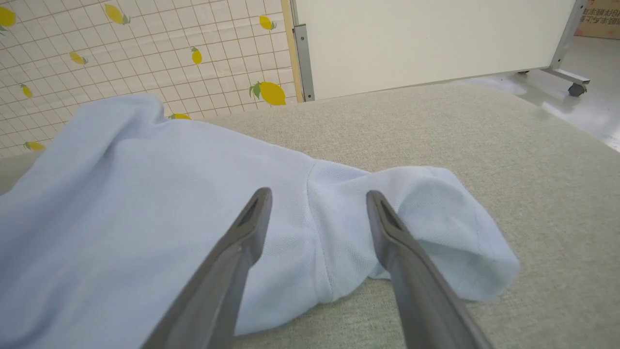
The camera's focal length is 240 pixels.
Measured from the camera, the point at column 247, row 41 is 71.4 centimeters away.
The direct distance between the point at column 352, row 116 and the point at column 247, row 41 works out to 58.8 centimeters.
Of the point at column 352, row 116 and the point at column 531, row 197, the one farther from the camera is the point at column 352, row 116.
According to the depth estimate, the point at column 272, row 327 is 12.3 centimeters from the camera.
